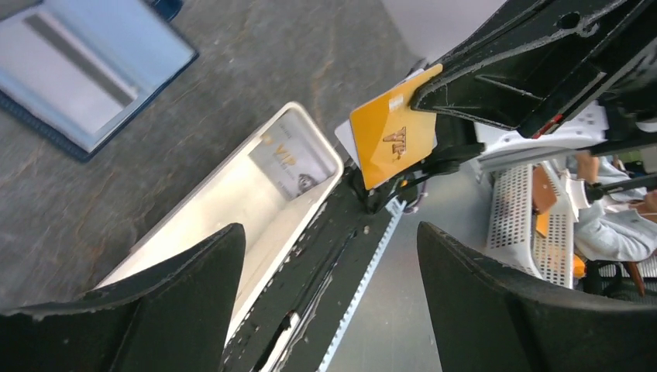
Question: Has the spot at (547,62) got more than 260 mm of space between it and the camera? (yes/no)
Answer: No

Question: Has the spot at (369,93) got more than 430 mm of space between it and the camera? (yes/no)
Answer: Yes

Question: Has the spot at (493,170) got more than 400 mm of space between it and the camera? (yes/no)
Answer: Yes

Question: Has the spot at (481,160) got more than 1400 mm of space between it and the camera? (yes/no)
Answer: No

Question: Has the spot at (513,211) got more than 1000 mm of space between it and the camera? (yes/no)
Answer: No

Question: Has the spot at (94,296) got more than 45 mm of space between it and the camera? (yes/no)
Answer: Yes

